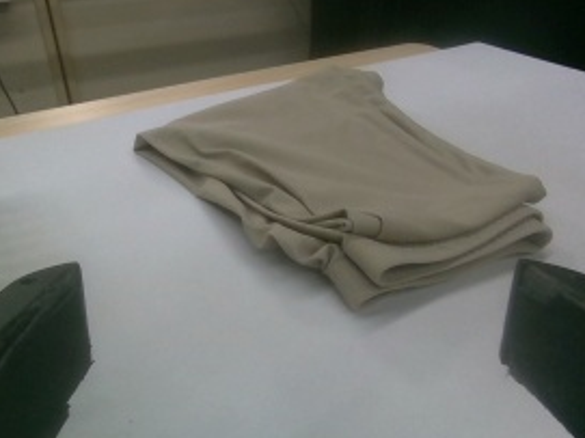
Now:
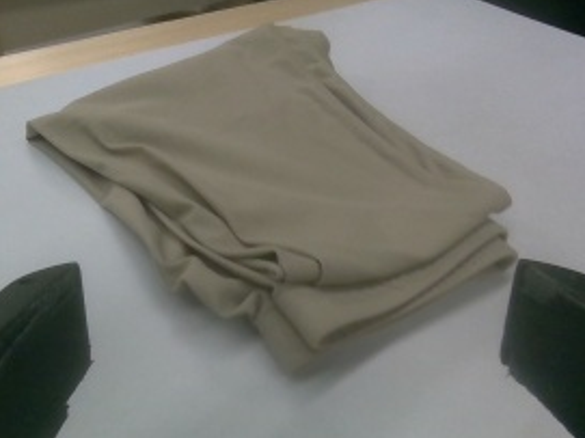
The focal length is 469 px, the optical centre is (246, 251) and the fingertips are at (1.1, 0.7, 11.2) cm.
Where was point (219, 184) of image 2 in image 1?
[294, 175]
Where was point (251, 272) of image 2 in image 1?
[324, 229]
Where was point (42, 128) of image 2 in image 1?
[149, 138]
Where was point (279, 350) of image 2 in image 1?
[347, 291]
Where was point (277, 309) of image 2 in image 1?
[345, 256]
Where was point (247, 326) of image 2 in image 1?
[319, 276]
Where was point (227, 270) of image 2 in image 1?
[304, 230]
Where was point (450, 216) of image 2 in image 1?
[490, 198]
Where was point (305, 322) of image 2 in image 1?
[369, 262]
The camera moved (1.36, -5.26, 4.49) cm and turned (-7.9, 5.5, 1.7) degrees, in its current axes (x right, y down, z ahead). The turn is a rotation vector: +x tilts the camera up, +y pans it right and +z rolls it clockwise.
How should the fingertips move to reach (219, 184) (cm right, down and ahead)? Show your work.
Same point in image 1: (294, 175)
Lens distortion: small
Without the rotation = (294, 175) rotated by (7.9, -5.5, -1.7) degrees = (246, 106)
Disparity in y = 106 - 184 = -78 px
Pixels from centre = 106 - 251 = -145 px
Depth = (focal length * move down - pixels from centre * move ahead) / disparity = (469 * (-5.26) - (-145) * 4.49) / (-78) = (-2466.94 - (-651.05)) / (-78) = -1815.89 / (-78) = 23.3 cm
Right of the camera = (x - centre x) * depth / focal length = (219 - 246) * 23.3 / 469 = -1.3 cm
Down from the camera = (y - centre y) * depth / focal length = (184 - 251) * 23.3 / 469 = -3.3 cm
From the fingertips = (right, down, depth) - fingertips = (-1.3, -3.3, 23.3) - (1.1, 0.7, 11.2) = (-2.4, -4.0, 12.1) cm
Would closing now pinch that exact spot? no
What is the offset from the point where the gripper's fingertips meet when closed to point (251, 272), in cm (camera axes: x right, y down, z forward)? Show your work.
Same point in image 1: (324, 229)
Lens distortion: small
Without the rotation = (324, 229) rotated by (7.9, -5.5, -1.7) degrees = (278, 162)
Disparity in y = 162 - 272 = -110 px
Pixels from centre = 162 - 251 = -89 px
Depth = (focal length * move down - pixels from centre * move ahead) / disparity = (469 * (-5.26) - (-89) * 4.49) / (-110) = (-2466.94 - (-399.61)) / (-110) = -2067.33 / (-110) = 18.8 cm
Right of the camera = (x - centre x) * depth / focal length = (251 - 246) * 18.8 / 469 = 0.2 cm
Down from the camera = (y - centre y) * depth / focal length = (272 - 251) * 18.8 / 469 = 0.8 cm
From the fingertips = (right, down, depth) - fingertips = (0.2, 0.8, 18.8) - (1.1, 0.7, 11.2) = (-0.9, 0.1, 7.6) cm
Would closing now pinch that exact spot? no
